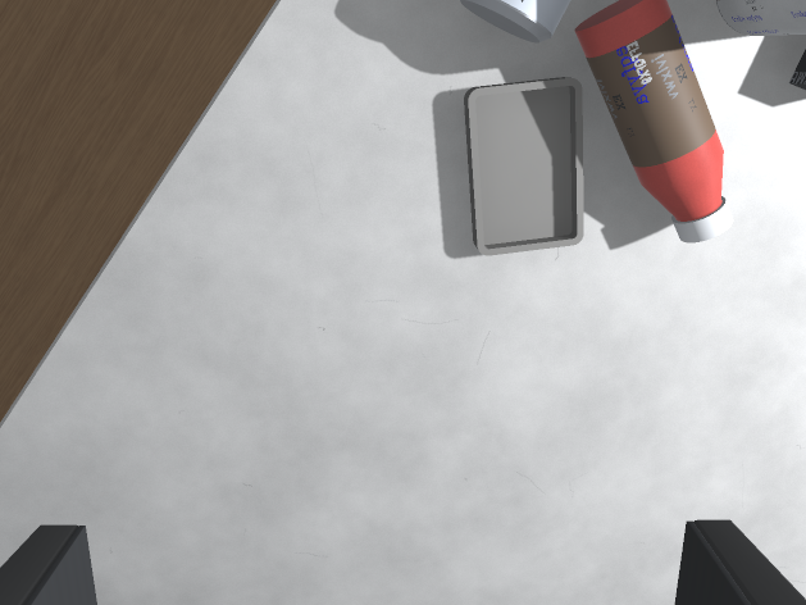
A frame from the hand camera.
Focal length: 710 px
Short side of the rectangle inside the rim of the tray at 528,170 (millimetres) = 55 mm
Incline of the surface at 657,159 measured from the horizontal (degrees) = 44°
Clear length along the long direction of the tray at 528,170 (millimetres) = 86 mm
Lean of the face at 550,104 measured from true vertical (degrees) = 90°
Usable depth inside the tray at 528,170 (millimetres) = 9 mm
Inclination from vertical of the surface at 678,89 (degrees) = 76°
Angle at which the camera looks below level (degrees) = 70°
